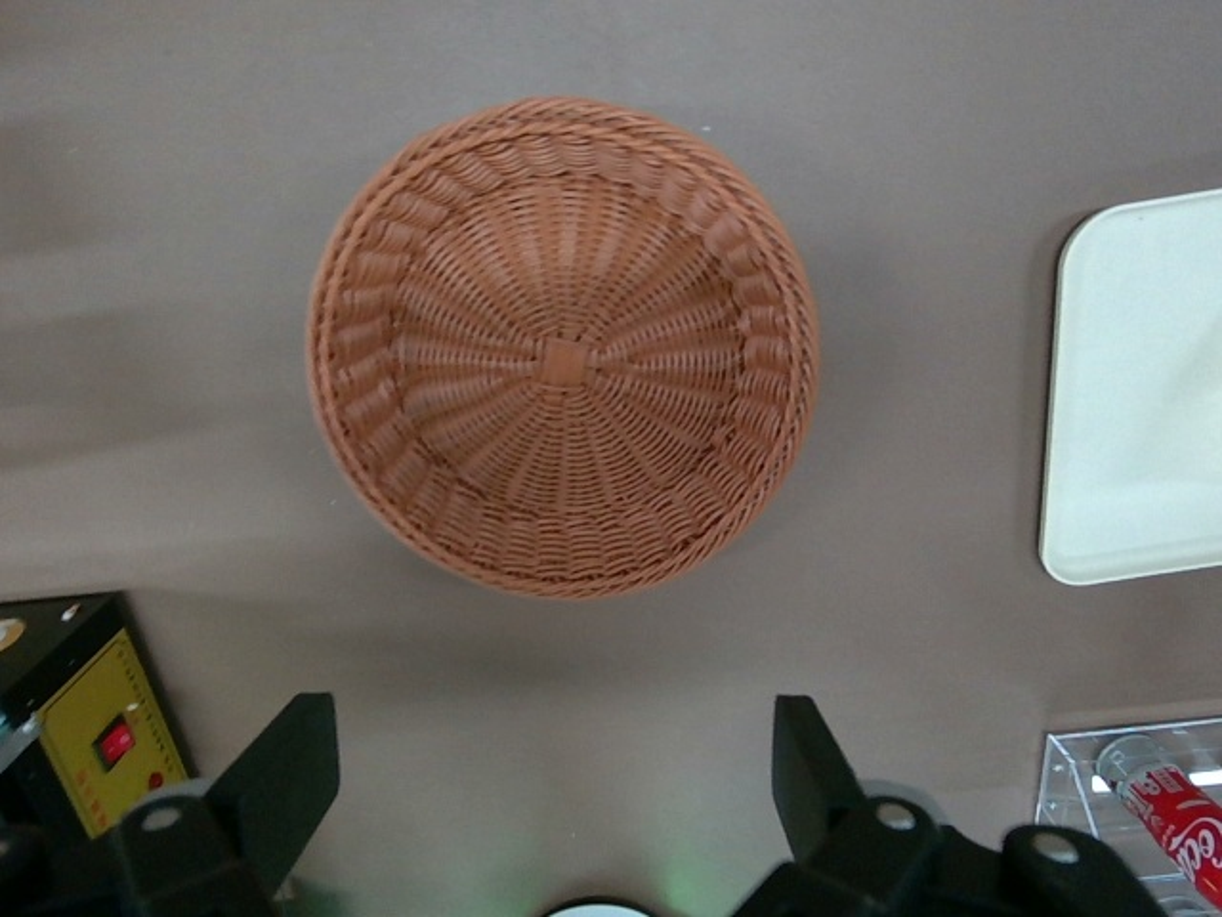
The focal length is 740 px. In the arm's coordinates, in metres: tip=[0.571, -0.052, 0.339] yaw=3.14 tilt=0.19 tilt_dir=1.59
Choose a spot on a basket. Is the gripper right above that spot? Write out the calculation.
Basket: pixel (566, 344)
Spot straight below the gripper: (590, 370)
Gap right in the picture ≈ -0.015 m
Gap up in the picture ≈ 0.016 m
Picture right, in the arm's axes = (cos(yaw), sin(yaw)) = (cos(3.14), sin(3.14)) = (-1.000, 0.002)
Picture up, in the arm's axes = (-sin(yaw), cos(yaw)) = (-0.002, -1.000)
Move = gap right × picture right + gap up × picture up = -0.015 × (-1.000, 0.002) + 0.016 × (-0.002, -1.000) = (0.015, -0.016) m
New position = tip + move = (0.571, -0.052) + (0.015, -0.016) = (0.586, -0.068) m
Length of the move = √(0.015² + (-0.016)²) = 0.022 m
Lined up (within 0.02 m)? 0.022 ≥ 0.02, so no
